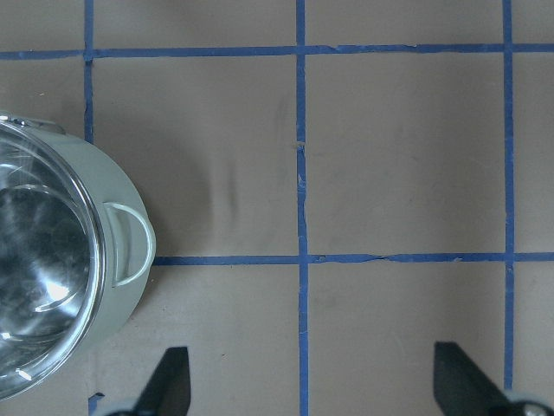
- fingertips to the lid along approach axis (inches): 10.3
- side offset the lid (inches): left by 9.9
